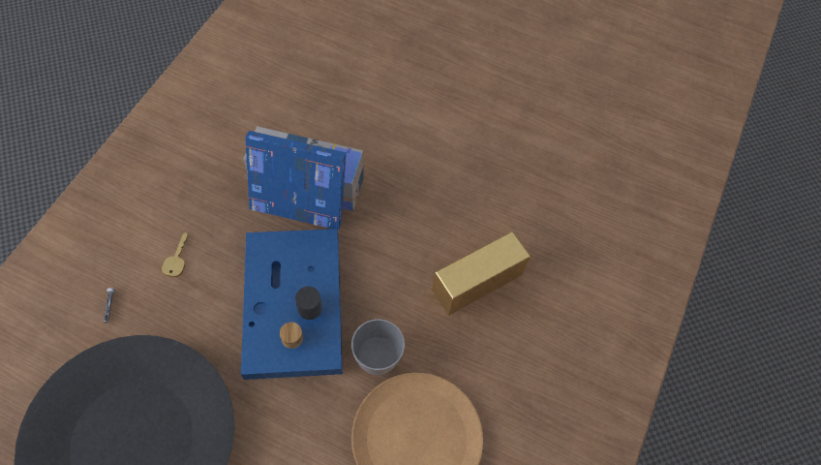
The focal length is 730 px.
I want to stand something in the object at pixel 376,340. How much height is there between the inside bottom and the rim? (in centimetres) 3.6
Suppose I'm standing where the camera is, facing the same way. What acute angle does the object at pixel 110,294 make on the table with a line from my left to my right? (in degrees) 88
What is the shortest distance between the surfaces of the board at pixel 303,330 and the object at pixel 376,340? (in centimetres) 1.4
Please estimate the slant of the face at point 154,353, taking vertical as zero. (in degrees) 65
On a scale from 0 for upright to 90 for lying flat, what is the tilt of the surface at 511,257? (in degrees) 90
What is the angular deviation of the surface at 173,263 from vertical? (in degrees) 90
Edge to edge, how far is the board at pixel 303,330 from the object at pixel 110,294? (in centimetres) 14.5
